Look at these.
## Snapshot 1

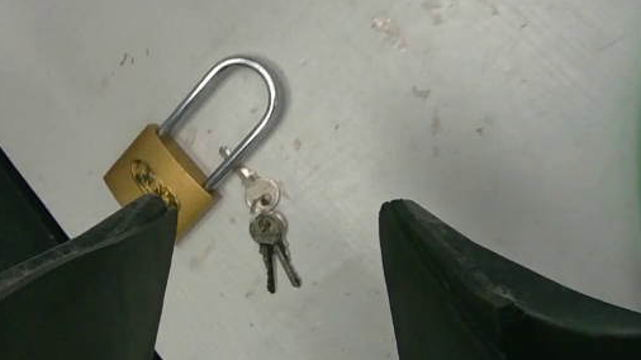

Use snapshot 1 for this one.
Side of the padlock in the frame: left.
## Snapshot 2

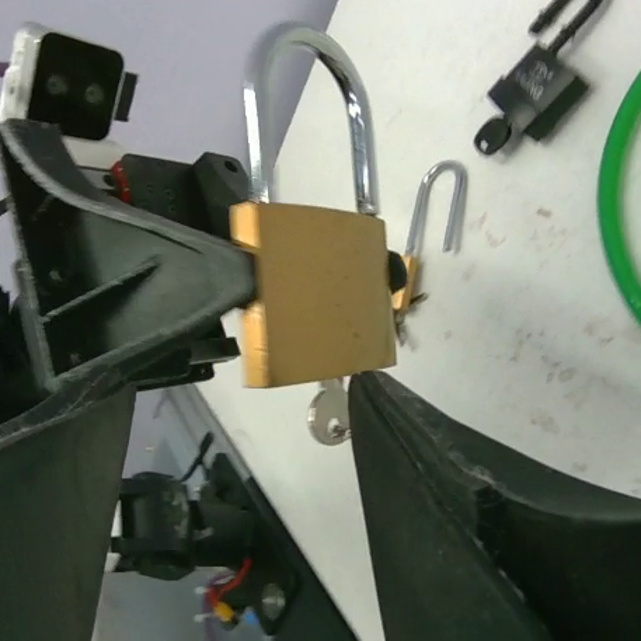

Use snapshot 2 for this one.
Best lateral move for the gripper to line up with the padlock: right.
